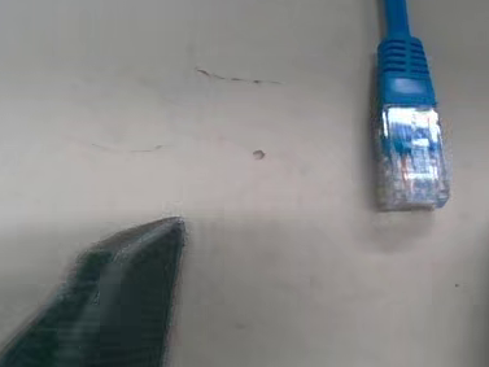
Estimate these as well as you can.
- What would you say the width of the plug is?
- About 1.3 centimeters.
